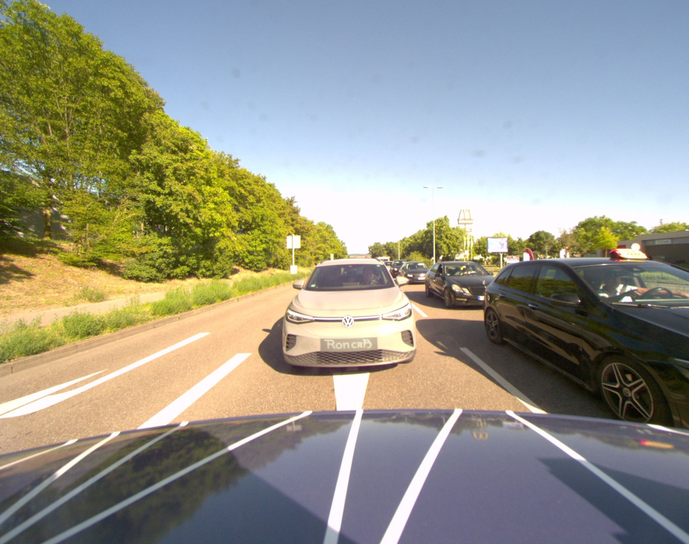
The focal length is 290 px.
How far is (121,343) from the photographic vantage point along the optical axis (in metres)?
6.92

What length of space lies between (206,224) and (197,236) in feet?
2.91

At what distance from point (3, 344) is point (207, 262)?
45.0 ft

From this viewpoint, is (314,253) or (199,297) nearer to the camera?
(199,297)

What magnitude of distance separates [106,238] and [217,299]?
6878 millimetres

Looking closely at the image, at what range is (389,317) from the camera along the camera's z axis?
12.5ft

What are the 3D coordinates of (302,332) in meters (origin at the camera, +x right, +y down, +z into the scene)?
(-0.56, 0.82, 4.04)

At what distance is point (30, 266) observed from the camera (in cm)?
1221

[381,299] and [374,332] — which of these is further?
[381,299]

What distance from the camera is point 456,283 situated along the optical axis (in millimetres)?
9162

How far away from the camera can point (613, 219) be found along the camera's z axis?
60.7 m

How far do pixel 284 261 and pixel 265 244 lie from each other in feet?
34.6

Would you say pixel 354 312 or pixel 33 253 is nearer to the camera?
pixel 354 312

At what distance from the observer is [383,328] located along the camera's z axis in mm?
3632

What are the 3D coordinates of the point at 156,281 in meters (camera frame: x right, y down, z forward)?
(-9.70, 0.46, 15.71)

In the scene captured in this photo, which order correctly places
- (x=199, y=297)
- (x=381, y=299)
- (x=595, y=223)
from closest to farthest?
(x=381, y=299) < (x=199, y=297) < (x=595, y=223)

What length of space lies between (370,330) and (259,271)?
99.6ft

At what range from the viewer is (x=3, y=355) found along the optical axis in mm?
4975

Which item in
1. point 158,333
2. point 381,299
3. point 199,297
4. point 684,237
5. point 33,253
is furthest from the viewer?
point 684,237

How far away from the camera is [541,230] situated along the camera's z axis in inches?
2413

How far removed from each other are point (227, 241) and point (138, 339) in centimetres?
1429

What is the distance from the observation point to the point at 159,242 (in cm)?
1512

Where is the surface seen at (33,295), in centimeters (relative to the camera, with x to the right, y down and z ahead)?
(-1039, 79, 1041)
